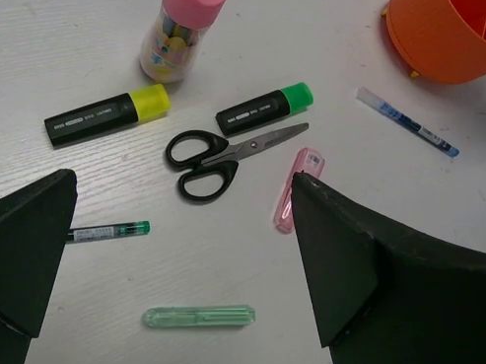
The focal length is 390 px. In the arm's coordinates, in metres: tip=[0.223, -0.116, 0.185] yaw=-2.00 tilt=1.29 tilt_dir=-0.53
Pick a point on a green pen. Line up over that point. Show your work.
Green pen: pixel (97, 233)
Where the gripper would land: (116, 235)
Gap right in the picture ≈ -0.015 m
Gap up in the picture ≈ 0.001 m
Picture right, in the arm's axes = (cos(yaw), sin(yaw)) = (cos(-2.00), sin(-2.00)) = (-0.416, -0.909)
Picture up, in the arm's axes = (-sin(yaw), cos(yaw)) = (0.909, -0.416)
Move = gap right · picture right + gap up · picture up = -0.015 · (-0.416, -0.909) + 0.001 · (0.909, -0.416) = (0.007, 0.013) m
Goal = tip + move = (0.223, -0.116) + (0.007, 0.013) = (0.230, -0.103) m
Length of the move = √(0.007² + 0.013²) = 0.015 m
Lined up already (within 0.02 m)? 0.015 < 0.02, so yes
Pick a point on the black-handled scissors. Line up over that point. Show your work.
Black-handled scissors: pixel (217, 161)
Where the gripper would land: (116, 235)
Gap right in the picture ≈ 0.085 m
Gap up in the picture ≈ 0.070 m
Picture right, in the arm's axes = (cos(yaw), sin(yaw)) = (cos(-2.00), sin(-2.00)) = (-0.416, -0.909)
Picture up, in the arm's axes = (-sin(yaw), cos(yaw)) = (0.909, -0.416)
Move = gap right · picture right + gap up · picture up = 0.085 · (-0.416, -0.909) + 0.070 · (0.909, -0.416) = (0.028, -0.106) m
Goal = tip + move = (0.223, -0.116) + (0.028, -0.106) = (0.251, -0.222) m
Length of the move = √(0.028² + (-0.106)²) = 0.110 m
Lined up already (within 0.02 m)? 0.110 ≥ 0.02, so no
